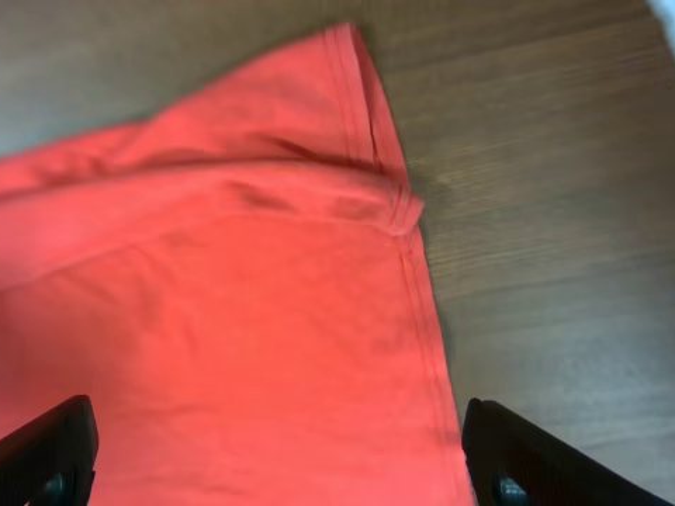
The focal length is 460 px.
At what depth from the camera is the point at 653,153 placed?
285 mm

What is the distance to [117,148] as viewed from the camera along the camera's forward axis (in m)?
0.281

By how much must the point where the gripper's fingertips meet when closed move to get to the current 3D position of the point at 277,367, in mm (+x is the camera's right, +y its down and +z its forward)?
(-32, 45, 222)

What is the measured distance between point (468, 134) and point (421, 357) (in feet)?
0.482

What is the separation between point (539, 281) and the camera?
302mm

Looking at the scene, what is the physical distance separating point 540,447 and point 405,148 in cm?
22.9

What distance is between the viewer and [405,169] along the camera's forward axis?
0.286 metres

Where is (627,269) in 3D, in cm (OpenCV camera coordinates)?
(17.8, 1.0, 30.0)

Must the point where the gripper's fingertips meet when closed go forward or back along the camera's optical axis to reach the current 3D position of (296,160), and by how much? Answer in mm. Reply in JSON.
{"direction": "forward", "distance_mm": 176}

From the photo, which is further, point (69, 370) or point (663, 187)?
point (69, 370)

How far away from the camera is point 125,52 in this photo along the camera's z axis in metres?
0.268

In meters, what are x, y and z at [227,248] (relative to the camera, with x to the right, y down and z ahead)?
(-0.073, -0.003, 0.297)

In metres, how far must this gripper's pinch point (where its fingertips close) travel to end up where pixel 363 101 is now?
0.212

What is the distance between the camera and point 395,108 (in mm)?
278

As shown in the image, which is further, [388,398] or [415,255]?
[388,398]

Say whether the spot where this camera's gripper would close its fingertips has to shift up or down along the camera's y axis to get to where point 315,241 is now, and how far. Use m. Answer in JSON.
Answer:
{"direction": "up", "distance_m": 0.042}

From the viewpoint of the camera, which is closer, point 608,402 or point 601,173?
point 601,173

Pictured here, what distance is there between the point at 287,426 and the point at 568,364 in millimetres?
195

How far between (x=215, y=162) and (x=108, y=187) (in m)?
0.076

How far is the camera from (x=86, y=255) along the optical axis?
0.297 m

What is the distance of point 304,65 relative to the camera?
26.5 cm

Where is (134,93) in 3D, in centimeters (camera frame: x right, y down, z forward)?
(-12.7, -10.0, 27.3)

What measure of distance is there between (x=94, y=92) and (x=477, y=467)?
0.293 meters

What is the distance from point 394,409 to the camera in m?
0.323

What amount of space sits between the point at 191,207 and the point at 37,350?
0.541 ft
